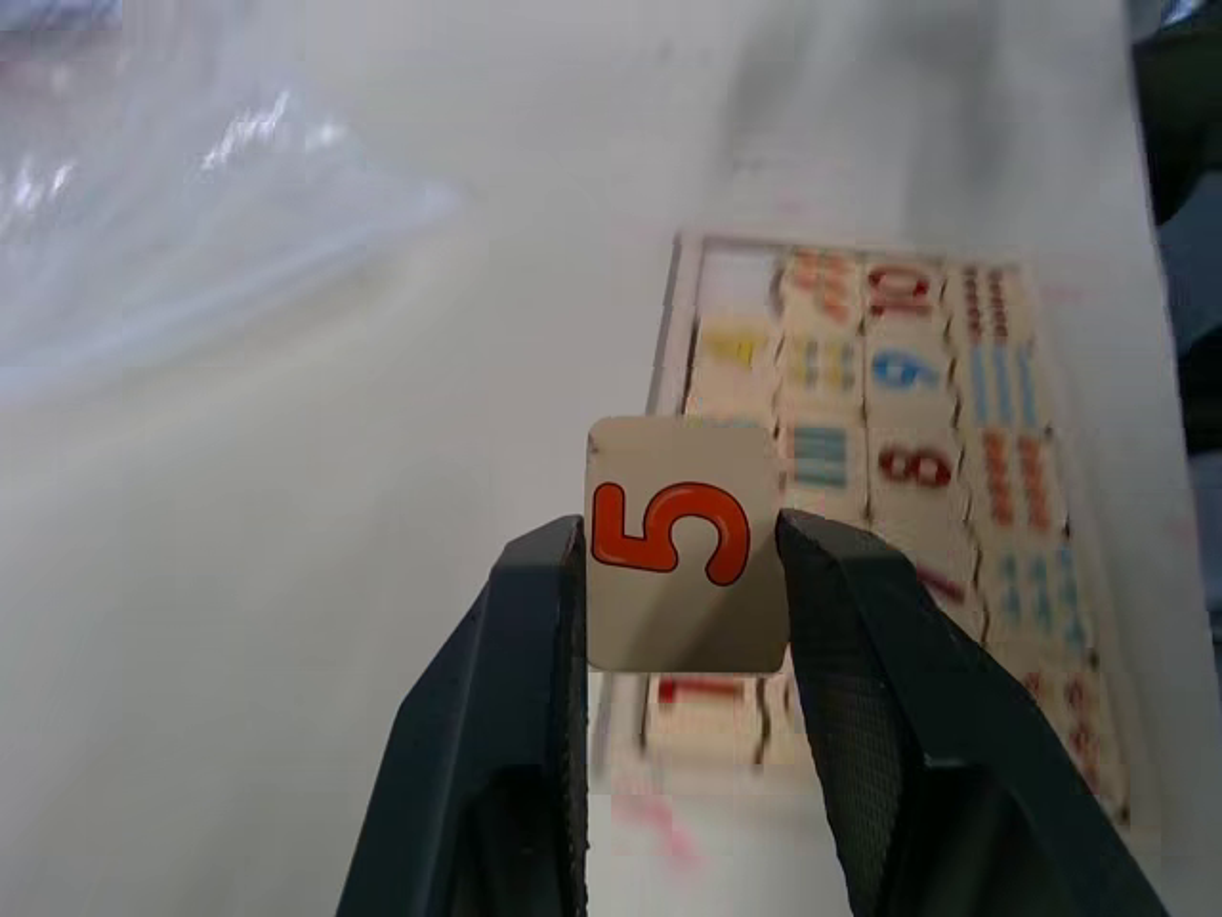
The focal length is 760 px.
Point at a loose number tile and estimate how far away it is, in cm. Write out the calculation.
Location: (684, 547)
Edges: (686, 417), (686, 673)
Size in the image = 673 − 417 = 256 px
Physical size ≈ 3.4 cm
Distance = focal length × physical size / size in the image = 760 × 3.4 / 256 = 10.1 cm
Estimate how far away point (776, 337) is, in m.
0.253
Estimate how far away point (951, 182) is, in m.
0.303
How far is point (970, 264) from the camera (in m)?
0.271
